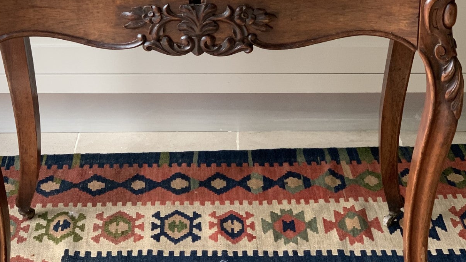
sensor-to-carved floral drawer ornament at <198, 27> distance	2.0 metres
